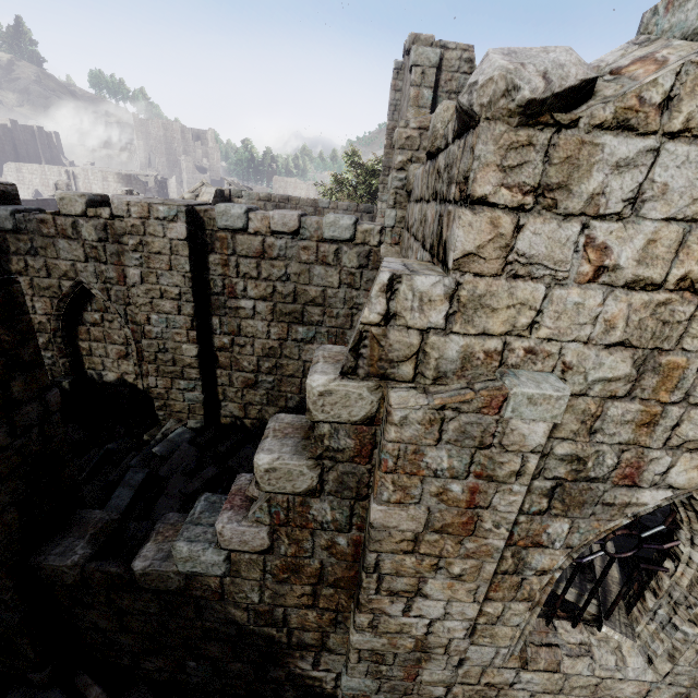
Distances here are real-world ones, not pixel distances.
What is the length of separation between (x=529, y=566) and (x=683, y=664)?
9.52ft

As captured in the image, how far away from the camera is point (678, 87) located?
207 cm

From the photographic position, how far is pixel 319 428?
321 cm

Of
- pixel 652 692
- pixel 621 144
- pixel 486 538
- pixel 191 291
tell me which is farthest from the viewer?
pixel 191 291

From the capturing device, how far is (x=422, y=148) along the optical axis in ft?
20.6

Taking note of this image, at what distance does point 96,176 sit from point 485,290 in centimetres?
5425

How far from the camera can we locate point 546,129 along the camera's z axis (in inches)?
86.2

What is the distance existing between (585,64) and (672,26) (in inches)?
29.2

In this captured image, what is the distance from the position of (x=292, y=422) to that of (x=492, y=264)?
2.60 metres

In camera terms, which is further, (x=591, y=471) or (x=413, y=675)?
(x=413, y=675)

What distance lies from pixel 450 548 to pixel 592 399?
187cm

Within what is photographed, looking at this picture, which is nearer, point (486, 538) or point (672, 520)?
point (486, 538)

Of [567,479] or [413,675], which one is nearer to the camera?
[567,479]

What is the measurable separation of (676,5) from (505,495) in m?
3.66

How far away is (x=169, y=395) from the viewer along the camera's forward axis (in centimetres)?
876

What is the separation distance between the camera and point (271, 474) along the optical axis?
11.3ft

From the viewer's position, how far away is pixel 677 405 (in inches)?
117

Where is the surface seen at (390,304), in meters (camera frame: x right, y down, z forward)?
(0.32, -0.34, 2.70)

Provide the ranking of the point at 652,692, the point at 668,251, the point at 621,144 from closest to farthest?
1. the point at 621,144
2. the point at 668,251
3. the point at 652,692

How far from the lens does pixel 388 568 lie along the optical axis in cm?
347

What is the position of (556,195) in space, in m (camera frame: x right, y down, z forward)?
(1.39, -1.03, 2.34)

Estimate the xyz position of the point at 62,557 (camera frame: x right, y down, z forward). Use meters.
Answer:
(-3.49, 2.54, 4.25)

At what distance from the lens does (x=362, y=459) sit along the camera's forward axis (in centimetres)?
334
